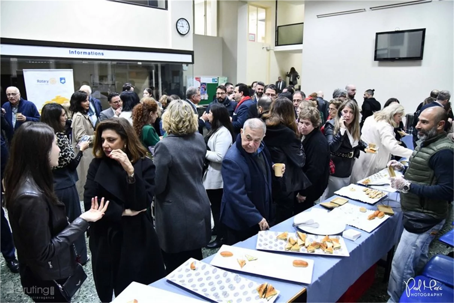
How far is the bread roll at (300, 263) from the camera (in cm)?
163.7
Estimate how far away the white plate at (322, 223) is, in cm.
206.6
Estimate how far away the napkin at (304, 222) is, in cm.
206.6
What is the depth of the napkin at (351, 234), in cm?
197.0
